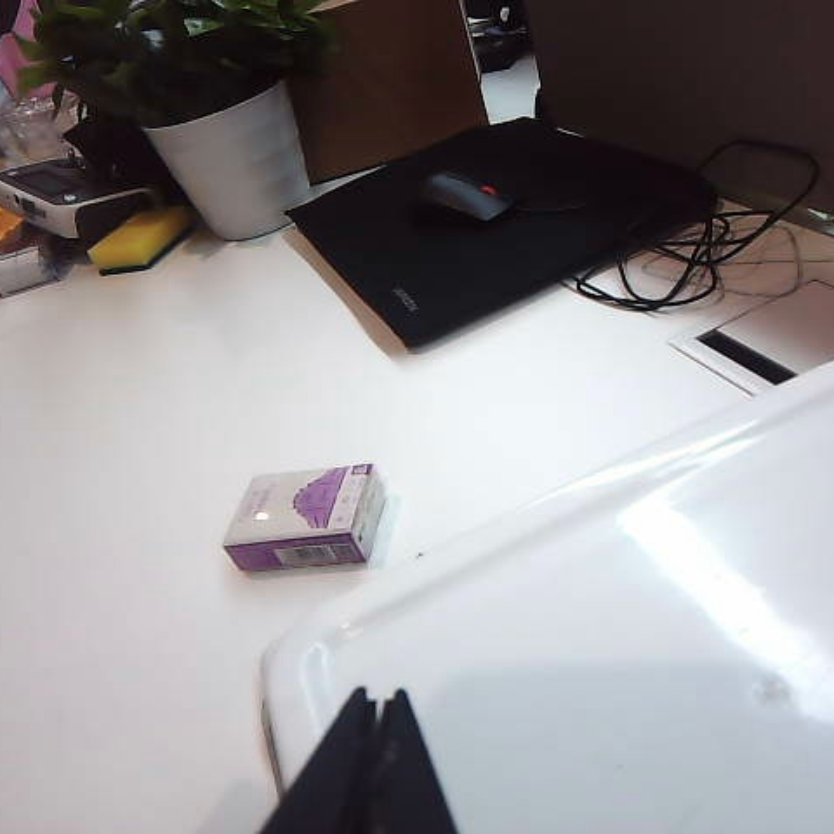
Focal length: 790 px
How wide must the gripper open to fit around the plant pot seen at column 235, row 157? (Unit: cm)
13.3 centimetres
Report the longest visible dimension of the purple-and-white box seen at column 297, row 520. (Unit: cm)
8.0 centimetres
How long would a straight line from the plant pot seen at column 235, row 157 to the purple-and-white box seen at column 297, row 520 be? (Unit: cm)
54.0 centimetres
